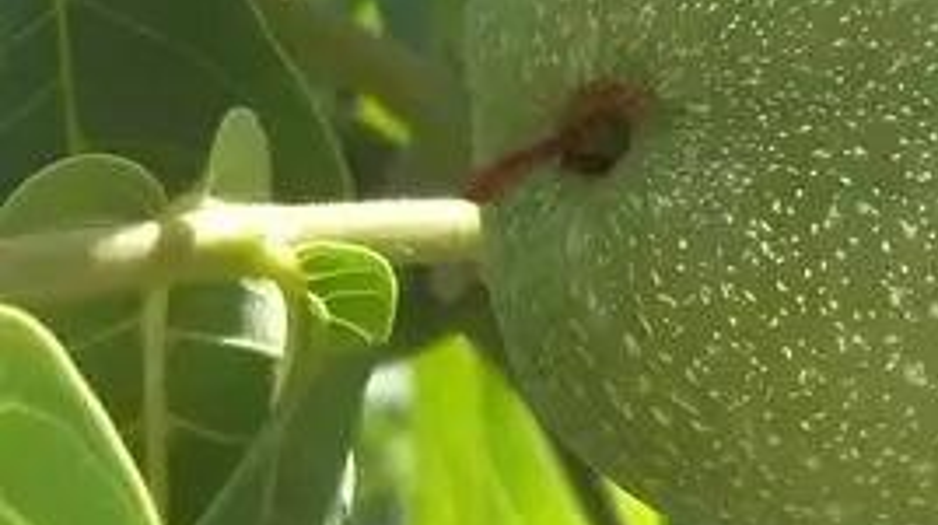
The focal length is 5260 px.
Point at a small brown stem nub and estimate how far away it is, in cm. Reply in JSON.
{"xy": [568, 141], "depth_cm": 29.3}
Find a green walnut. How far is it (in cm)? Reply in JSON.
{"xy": [876, 134], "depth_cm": 28.7}
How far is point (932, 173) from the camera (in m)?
0.286
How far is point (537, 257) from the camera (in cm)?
29.4
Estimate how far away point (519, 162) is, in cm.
29.4
